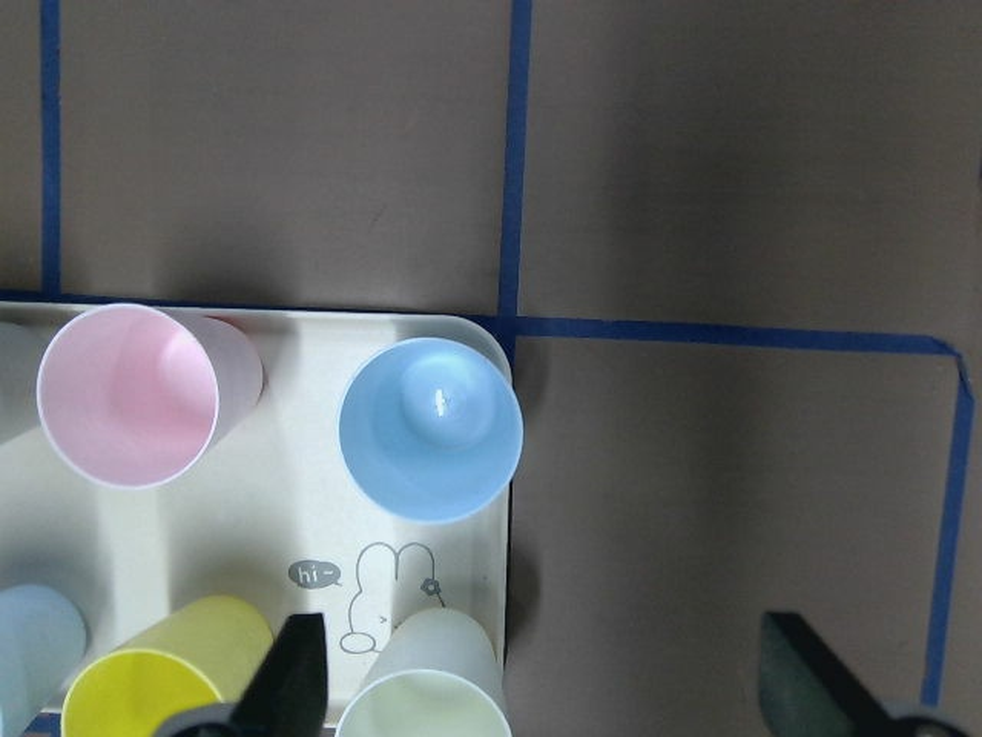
(1) Which way should you move, and how far in each direction, so you point directly at the cup at (144, 387)? (Unit: meters) Answer in JSON. Use signs: + is right and down.
Solution: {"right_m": -0.187, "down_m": -0.028}
(2) Along the gripper's pointing direction, how far is the fingertip plane from the cup at (144, 387)? (Unit: meters) Answer in JSON.
Solution: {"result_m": 0.194}
